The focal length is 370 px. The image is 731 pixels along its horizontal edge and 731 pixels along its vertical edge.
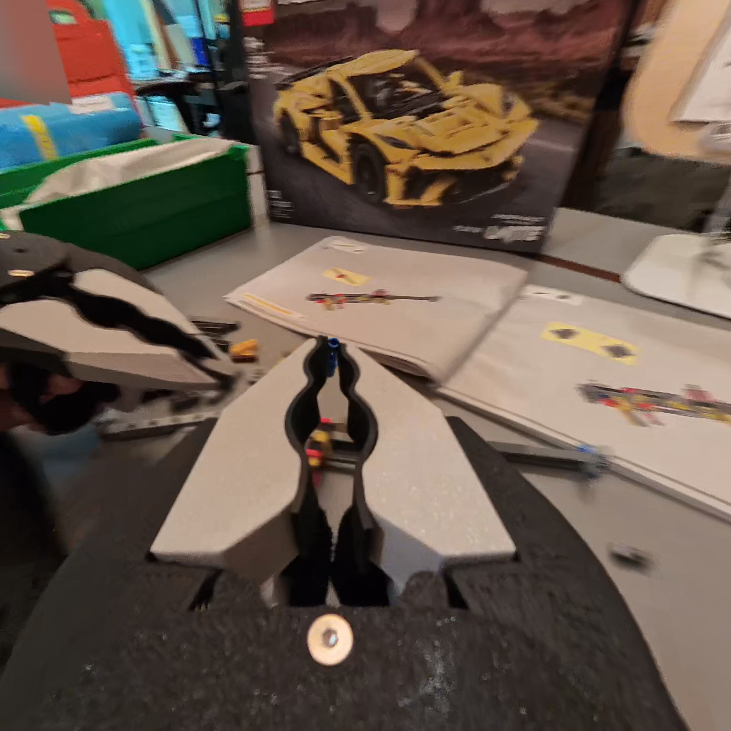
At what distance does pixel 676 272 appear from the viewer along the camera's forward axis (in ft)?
1.349

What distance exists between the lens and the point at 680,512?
0.712ft

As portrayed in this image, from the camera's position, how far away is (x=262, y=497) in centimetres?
7.1

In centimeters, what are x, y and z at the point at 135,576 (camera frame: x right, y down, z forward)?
(-3.8, 3.5, 5.6)

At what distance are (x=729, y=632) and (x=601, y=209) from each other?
2672 millimetres

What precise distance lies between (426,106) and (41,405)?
1.439ft

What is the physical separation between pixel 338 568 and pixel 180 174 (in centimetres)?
46.2

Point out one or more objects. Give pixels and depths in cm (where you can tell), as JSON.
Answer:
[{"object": "upright set box", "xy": [420, 88], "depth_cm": 40.5}, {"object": "small blue pin", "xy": [332, 355]}]

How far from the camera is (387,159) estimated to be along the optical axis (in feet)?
1.494

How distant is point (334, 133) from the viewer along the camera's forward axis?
46.1 cm

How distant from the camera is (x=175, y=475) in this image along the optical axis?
74 millimetres

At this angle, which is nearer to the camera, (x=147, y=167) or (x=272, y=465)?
(x=272, y=465)

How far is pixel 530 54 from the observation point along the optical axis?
36.2 cm

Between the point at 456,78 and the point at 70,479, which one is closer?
the point at 70,479

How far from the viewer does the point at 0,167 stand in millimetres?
852

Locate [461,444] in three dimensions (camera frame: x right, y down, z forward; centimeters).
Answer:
(2.2, 1.9, 8.7)

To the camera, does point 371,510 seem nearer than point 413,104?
Yes

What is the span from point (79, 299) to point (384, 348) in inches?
8.11
